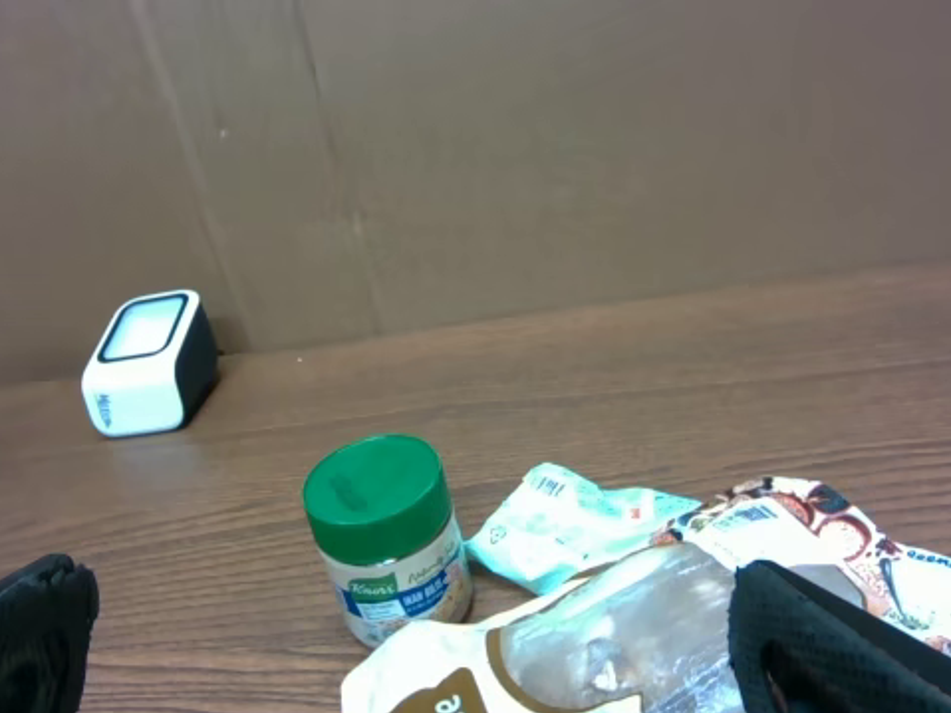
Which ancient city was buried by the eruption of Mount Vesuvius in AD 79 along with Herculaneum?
Pompeii
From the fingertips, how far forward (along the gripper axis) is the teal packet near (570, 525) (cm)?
19.1 centimeters.
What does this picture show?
It shows a small jar, some packets and a white and black box-like object on a wooden surface, with dark gripper fingers at the edges.
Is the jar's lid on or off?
On
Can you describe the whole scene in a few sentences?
A wooden surface with a plain brownish panel behind it holds a small group of items. A white and black box-like object sits at the left, a small jar with a green lid stands near the middle, and a light teal packet and a larger packet with a clear window lie to the right. Dark gripper fingers show at the lower left and lower right edges.
